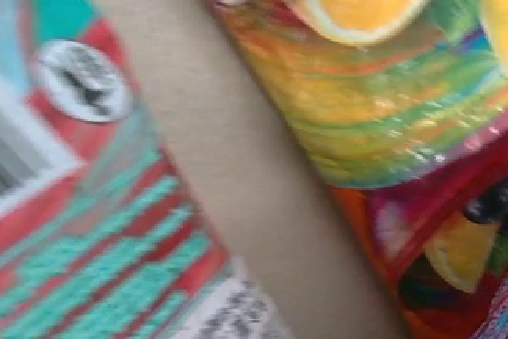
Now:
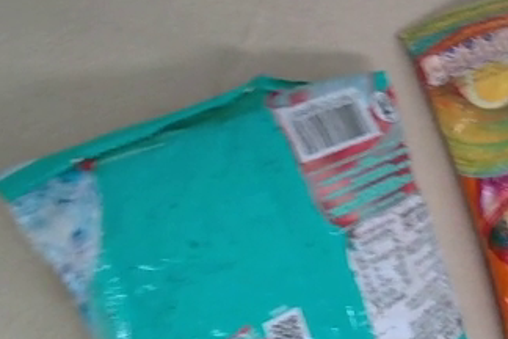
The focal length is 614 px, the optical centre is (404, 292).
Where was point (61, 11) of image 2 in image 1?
out of view
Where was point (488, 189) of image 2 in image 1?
[387, 208]
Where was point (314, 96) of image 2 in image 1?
out of view
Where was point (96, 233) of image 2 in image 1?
out of view
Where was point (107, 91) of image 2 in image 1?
out of view
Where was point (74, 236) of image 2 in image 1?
out of view
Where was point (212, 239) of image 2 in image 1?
out of view
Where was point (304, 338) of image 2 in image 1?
out of view
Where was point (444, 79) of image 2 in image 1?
out of view
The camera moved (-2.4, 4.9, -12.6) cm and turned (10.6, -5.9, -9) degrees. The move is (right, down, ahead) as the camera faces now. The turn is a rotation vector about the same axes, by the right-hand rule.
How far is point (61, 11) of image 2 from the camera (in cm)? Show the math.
Match in image 1: out of view, so can't triangulate
Estimated depth ≈ 17.4 cm
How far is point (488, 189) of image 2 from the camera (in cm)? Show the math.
Match in image 1: (387, 208)
Lens distortion: small
With the camera's turn undone = (387, 208) rotated by (-10.6, 5.9, 9) degrees = (455, 325)
Disparity in y = 325 - 189 = 136 px
Pixels from centre = 325 - 292 = 33 px
Depth = (focal length × move down - pixels from centre × move ahead) / disparity = (614 × 4.9 - 33 × (-12.6)) / 136 = (3008.6 - (-415.8)) / 136 = 3424.4 / 136 = 25.2 cm
